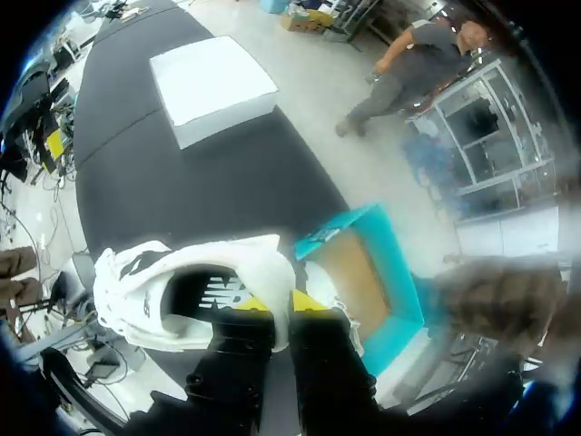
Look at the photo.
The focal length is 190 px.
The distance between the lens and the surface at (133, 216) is 37.6 cm.
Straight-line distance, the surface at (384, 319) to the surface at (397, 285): 16.4 cm.
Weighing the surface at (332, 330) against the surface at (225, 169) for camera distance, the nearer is the surface at (332, 330).
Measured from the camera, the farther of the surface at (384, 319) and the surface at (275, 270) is the surface at (384, 319).
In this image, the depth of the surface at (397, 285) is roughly 44.4 cm.
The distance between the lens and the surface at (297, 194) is 50.1 cm.
